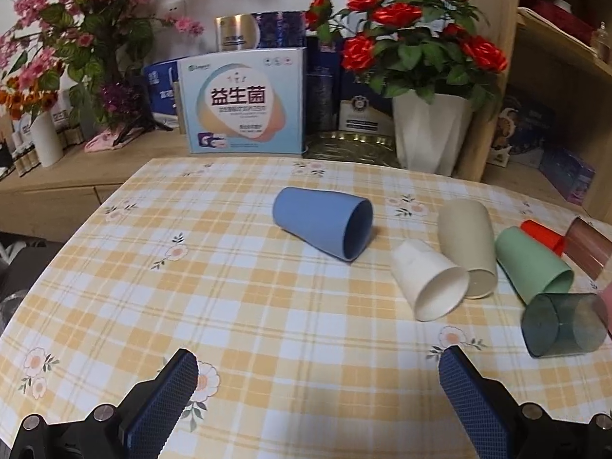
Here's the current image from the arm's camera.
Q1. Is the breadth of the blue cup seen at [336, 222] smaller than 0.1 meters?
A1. Yep.

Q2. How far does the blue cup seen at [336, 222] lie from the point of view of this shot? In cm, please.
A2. I'd estimate 30.1 centimeters.

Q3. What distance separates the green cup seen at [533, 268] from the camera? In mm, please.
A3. About 273 millimeters.

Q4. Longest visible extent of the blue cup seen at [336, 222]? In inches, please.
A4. 4.8 inches or so.

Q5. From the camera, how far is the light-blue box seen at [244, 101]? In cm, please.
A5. Depth: 55.1 centimeters.

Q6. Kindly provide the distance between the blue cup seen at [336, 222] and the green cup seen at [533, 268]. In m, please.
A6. Around 0.230 meters, point to point.

